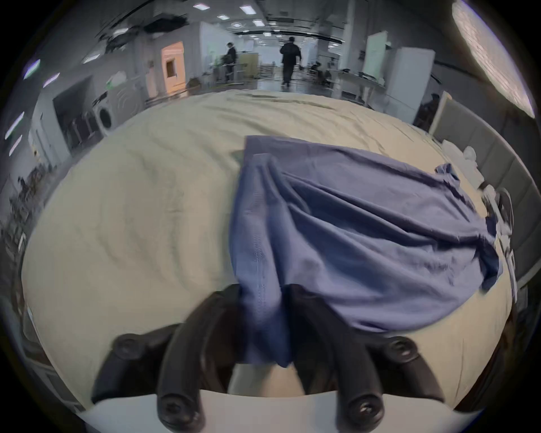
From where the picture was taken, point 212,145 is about 239 mm away.
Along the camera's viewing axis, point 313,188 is 154 mm out.
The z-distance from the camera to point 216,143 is 242 mm.
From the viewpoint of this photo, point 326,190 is 162 mm away.
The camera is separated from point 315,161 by 202 mm.
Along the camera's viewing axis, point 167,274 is 113 mm out.
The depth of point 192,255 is 125 mm.
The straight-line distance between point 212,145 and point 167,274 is 212 mm.
